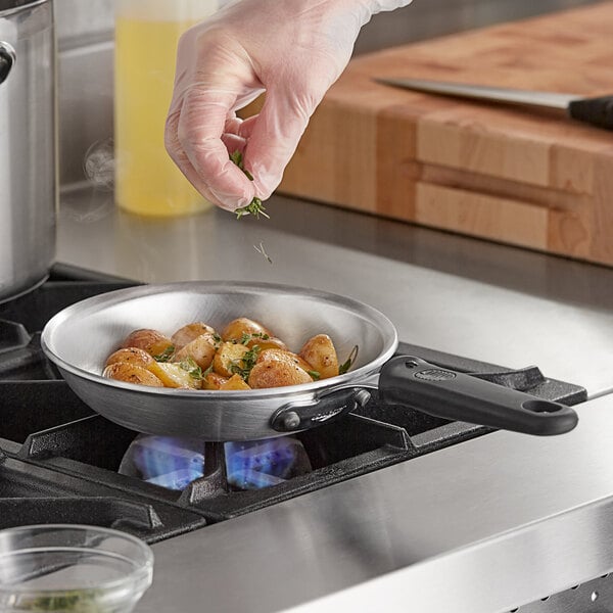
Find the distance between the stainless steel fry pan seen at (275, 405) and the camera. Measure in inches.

About 51.2 inches

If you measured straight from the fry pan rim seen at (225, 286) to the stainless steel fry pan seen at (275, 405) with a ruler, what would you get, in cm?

About 20.7 centimeters

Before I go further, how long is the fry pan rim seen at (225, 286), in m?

About 0.211 meters

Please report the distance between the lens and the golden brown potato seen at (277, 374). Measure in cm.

About 135.2 centimeters

